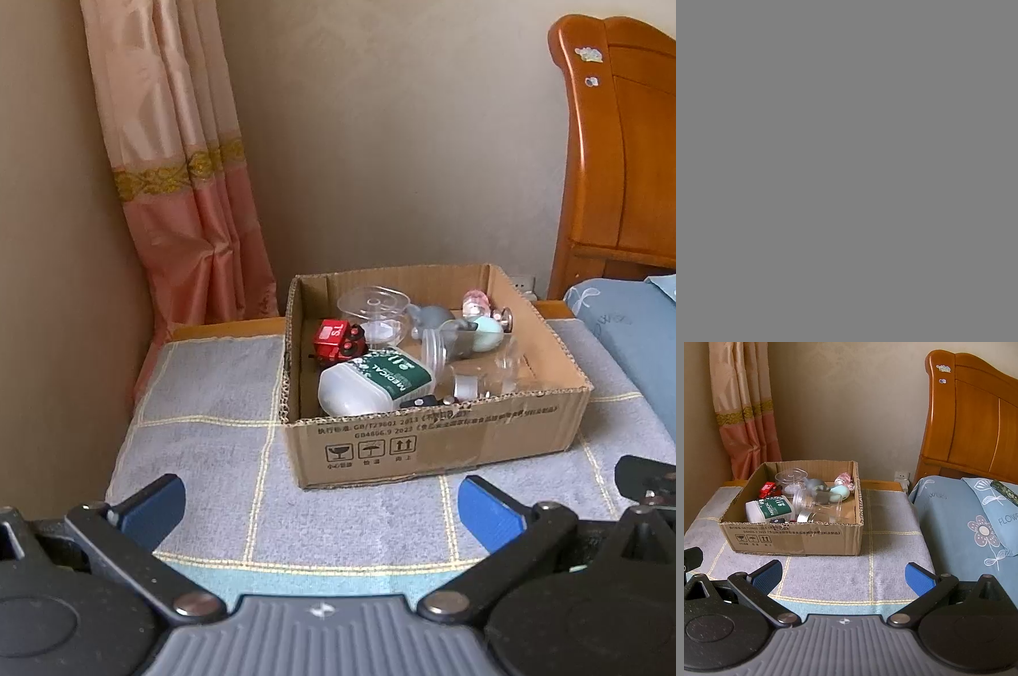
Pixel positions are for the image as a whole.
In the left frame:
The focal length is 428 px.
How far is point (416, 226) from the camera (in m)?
0.905
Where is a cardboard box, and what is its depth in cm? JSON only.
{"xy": [441, 446], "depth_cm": 30.2}
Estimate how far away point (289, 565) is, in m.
0.276
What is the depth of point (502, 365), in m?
0.383
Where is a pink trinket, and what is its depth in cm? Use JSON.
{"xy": [476, 300], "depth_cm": 44.6}
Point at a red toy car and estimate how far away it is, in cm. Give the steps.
Position in the image: (338, 340)
Edges: (314, 347), (363, 330)
Span in pixels = √((363 − 314)² + (347 − 330)²) = 52 px
Actual span ≈ 5.0 cm
Distance = focal length × actual span / span in pixels = 428 × 5.0 / 52 = 41.2 cm
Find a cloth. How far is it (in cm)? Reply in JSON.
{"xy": [213, 440], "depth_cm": 37.3}
